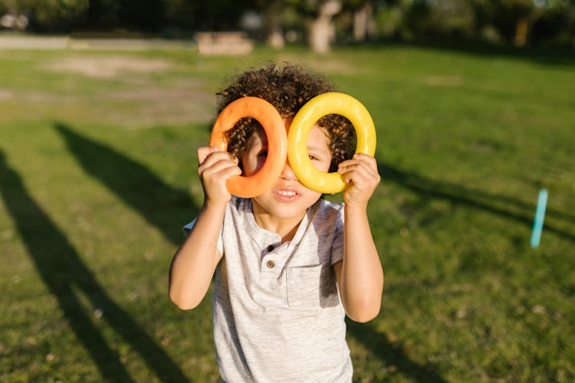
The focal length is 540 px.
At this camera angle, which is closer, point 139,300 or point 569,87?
point 139,300

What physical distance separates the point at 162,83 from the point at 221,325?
17950 millimetres

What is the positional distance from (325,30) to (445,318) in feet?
112

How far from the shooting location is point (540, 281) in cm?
463

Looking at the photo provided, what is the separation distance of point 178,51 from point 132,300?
3172 cm

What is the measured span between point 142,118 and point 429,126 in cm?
651

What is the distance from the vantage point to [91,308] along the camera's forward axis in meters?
4.25

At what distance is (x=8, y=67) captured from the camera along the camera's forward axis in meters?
21.6

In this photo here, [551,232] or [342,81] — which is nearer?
[551,232]

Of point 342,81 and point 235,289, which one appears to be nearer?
point 235,289

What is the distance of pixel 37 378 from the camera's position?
3.38 meters

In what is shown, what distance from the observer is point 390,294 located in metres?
4.42

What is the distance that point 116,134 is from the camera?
10633 mm

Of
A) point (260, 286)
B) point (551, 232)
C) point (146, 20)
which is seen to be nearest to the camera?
point (260, 286)

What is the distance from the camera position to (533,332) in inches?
153

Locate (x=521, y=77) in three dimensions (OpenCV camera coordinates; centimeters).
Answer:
(988, -480, 2258)

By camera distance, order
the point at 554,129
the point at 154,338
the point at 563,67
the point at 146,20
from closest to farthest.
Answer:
the point at 154,338 < the point at 554,129 < the point at 563,67 < the point at 146,20

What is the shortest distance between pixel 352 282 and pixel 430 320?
2.60m

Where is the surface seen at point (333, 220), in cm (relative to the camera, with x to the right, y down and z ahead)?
(16, 10, 185)

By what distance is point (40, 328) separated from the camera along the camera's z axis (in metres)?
3.95

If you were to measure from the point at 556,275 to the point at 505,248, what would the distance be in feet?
1.98

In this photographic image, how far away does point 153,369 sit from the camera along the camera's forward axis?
349 centimetres

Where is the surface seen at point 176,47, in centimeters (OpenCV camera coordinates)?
(-780, -1012, 3766)
